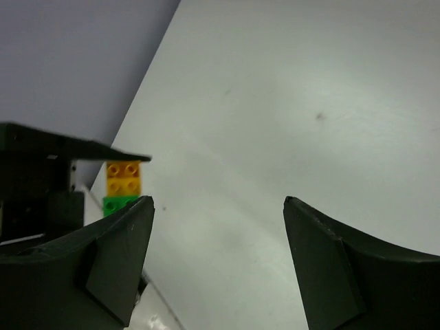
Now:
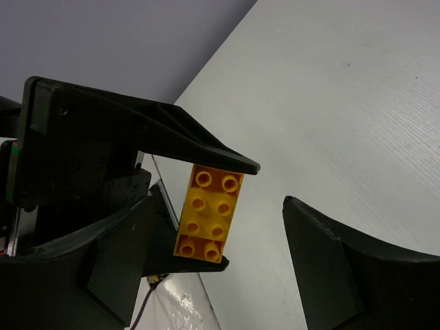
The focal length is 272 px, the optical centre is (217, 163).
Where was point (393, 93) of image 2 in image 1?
[260, 106]
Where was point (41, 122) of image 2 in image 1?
moved
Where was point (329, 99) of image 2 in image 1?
[221, 120]
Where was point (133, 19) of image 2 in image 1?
[50, 92]
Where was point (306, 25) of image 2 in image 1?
[193, 67]
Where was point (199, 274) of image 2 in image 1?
[160, 294]
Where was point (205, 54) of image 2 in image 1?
[124, 105]
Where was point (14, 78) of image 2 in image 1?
out of view
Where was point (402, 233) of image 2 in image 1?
hidden
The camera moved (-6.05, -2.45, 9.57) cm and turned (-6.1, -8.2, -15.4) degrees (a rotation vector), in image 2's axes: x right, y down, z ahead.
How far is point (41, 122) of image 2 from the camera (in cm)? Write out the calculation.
In image 1: it moved, so can't triangulate
Depth ≈ 11.3 cm
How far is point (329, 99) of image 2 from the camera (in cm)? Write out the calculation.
In image 1: (221, 120)
Lens distortion: small
Without the rotation = (221, 120) rotated by (6.1, 8.2, 15.4) degrees = (276, 97)
Parallax in x = 276 - 329 = -53 px
Pixels from centre = 276 - 217 = 59 px
Depth = (focal length · move right - pixels from centre · move ahead) / parallax = (272 · (-6.05) - 59 · 9.57) / (-53) = (-1645.6 - 564.63) / (-53) = -2210.23 / (-53) = 41.7 cm
